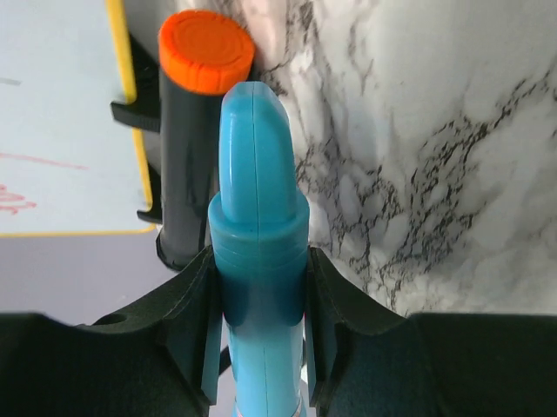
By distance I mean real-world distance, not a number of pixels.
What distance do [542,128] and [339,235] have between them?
0.095 metres

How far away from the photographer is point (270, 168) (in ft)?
0.295

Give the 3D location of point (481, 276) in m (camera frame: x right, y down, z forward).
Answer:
(0.067, 0.021, 0.113)

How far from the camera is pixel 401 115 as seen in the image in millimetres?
100

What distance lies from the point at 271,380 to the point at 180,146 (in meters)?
0.110

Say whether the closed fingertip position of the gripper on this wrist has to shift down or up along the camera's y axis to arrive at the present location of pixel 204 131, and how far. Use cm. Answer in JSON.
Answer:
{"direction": "up", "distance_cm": 5.3}

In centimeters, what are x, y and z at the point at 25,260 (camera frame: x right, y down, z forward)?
(-33.2, 6.2, 43.8)

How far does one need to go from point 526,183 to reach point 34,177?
0.293 m

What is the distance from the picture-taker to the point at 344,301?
0.280ft

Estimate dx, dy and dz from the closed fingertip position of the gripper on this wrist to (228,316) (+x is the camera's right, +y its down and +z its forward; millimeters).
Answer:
(-13, 19, -24)

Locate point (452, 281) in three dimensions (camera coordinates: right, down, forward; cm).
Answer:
(6.3, 2.5, 12.4)

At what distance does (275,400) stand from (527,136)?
139 millimetres

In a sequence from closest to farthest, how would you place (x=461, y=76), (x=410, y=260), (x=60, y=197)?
(x=461, y=76) < (x=410, y=260) < (x=60, y=197)

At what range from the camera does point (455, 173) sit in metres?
0.098

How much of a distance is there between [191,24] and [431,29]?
0.081 m

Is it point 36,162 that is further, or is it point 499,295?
point 36,162

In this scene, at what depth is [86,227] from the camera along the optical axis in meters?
0.354

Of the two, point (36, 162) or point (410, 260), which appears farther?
point (36, 162)

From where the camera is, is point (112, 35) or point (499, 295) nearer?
point (499, 295)

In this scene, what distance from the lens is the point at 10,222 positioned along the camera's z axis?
0.322 m

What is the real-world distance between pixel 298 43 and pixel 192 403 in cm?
11.1

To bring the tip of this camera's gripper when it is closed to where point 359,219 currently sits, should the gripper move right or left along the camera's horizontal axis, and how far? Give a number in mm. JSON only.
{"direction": "right", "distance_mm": 39}

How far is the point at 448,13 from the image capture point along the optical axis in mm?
76

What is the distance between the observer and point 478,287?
4.60 inches

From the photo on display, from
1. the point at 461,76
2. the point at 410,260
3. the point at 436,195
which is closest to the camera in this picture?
the point at 461,76

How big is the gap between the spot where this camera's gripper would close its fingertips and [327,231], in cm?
3.5

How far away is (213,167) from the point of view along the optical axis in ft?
0.557
